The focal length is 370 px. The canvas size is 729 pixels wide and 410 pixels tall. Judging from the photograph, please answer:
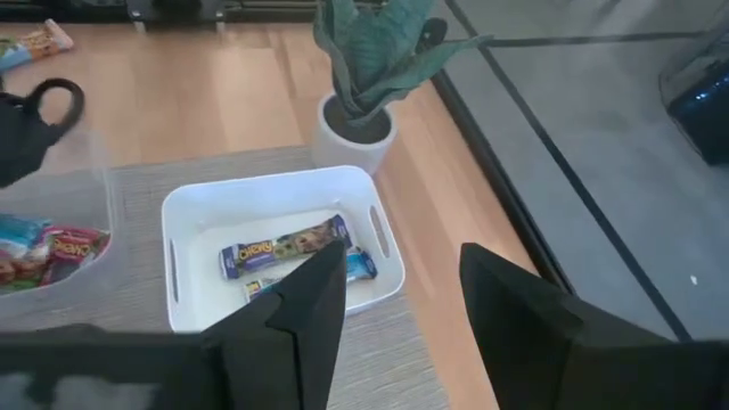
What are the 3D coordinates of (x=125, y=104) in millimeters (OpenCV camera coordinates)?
(-293, -123, 446)

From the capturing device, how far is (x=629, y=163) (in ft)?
6.91

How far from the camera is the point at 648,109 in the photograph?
2426mm

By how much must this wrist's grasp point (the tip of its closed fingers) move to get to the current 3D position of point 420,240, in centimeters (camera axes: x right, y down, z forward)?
(5.9, 2.6, 34.3)

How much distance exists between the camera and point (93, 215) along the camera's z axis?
0.37m

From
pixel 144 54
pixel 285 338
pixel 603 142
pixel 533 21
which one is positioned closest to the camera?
pixel 285 338

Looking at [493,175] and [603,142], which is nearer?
[493,175]

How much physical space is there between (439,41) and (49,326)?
2.203 ft

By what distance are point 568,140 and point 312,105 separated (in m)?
2.02

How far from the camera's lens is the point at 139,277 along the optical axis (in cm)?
35.2

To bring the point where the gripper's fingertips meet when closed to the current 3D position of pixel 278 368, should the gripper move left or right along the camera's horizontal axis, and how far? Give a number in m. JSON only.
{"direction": "left", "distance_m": 0.024}

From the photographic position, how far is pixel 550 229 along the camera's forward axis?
1759 millimetres

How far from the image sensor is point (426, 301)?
414 mm

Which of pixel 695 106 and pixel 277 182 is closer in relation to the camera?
pixel 277 182

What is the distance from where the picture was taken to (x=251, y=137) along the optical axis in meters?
0.47

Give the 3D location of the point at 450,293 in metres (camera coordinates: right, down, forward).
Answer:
(0.100, 0.103, 0.426)

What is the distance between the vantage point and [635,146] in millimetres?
2196

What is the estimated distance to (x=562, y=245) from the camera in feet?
5.67

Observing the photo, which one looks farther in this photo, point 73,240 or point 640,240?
point 640,240

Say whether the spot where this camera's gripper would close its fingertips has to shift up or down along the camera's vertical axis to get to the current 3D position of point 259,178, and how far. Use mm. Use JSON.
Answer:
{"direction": "up", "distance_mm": 43}

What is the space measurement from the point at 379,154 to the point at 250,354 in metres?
0.39

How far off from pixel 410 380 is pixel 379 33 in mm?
339

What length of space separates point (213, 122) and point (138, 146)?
3.54 inches

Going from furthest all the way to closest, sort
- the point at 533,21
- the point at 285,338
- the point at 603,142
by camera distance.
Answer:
the point at 533,21
the point at 603,142
the point at 285,338

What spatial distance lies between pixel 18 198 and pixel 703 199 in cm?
288.6

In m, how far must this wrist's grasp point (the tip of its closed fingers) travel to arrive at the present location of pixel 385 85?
0.26

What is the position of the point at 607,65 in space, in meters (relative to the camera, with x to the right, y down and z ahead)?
(1.745, -0.995, 2.603)
